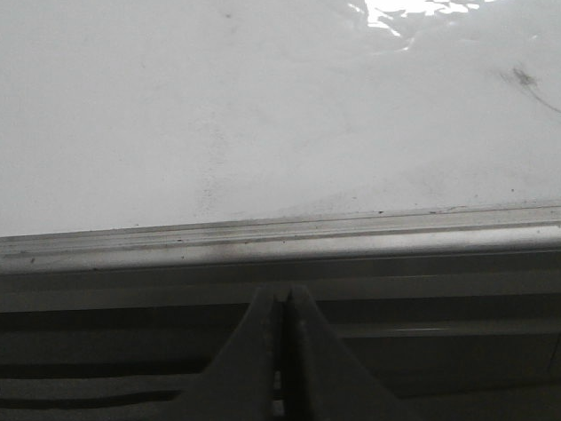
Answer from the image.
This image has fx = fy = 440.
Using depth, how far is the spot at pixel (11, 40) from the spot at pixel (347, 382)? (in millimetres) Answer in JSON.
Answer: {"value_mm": 265}
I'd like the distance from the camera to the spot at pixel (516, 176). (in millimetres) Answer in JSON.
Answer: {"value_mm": 197}
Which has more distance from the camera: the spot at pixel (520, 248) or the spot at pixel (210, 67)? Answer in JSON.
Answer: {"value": "spot at pixel (210, 67)"}
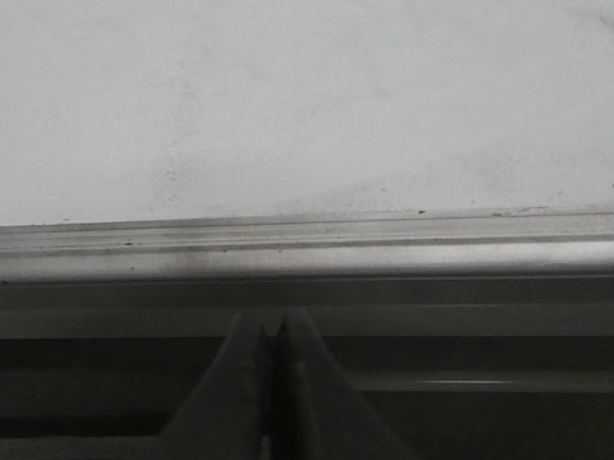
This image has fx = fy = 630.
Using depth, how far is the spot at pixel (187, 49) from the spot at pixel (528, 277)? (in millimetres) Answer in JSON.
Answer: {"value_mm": 136}
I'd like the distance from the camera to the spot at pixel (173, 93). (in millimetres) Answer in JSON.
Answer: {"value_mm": 217}
